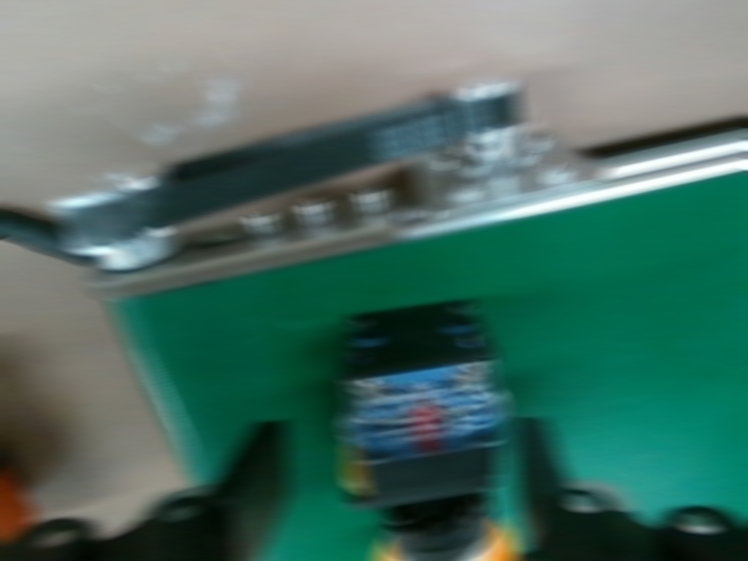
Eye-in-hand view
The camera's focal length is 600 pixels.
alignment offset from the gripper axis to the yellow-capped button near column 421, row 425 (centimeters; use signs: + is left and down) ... [-1, -2]
